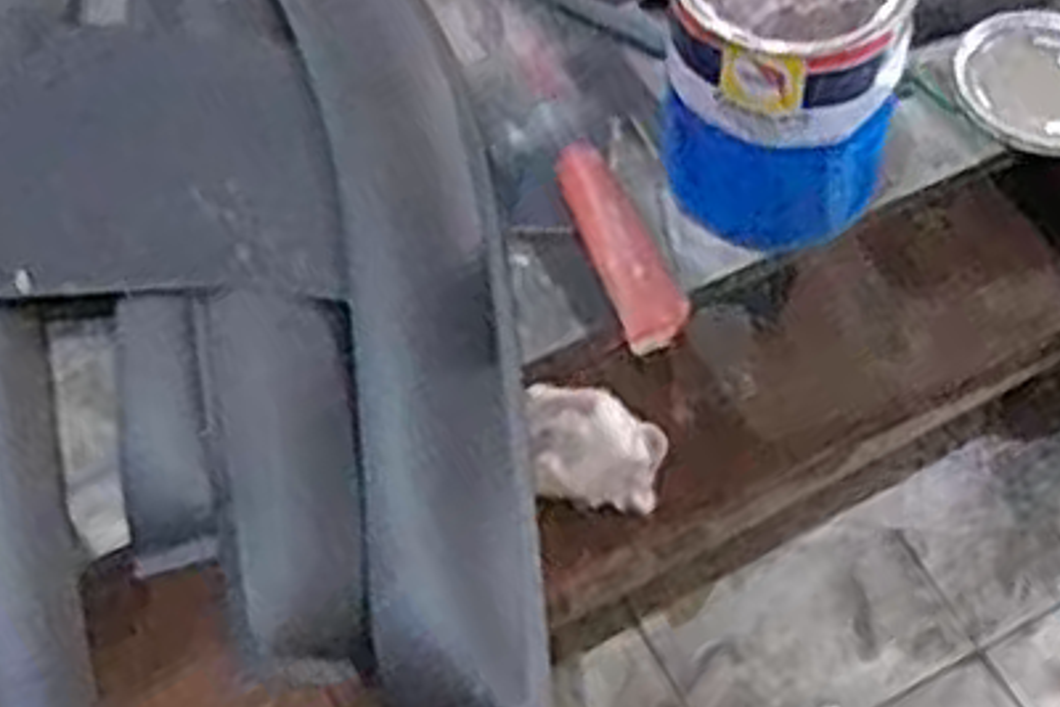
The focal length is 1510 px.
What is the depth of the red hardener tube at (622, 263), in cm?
107.7
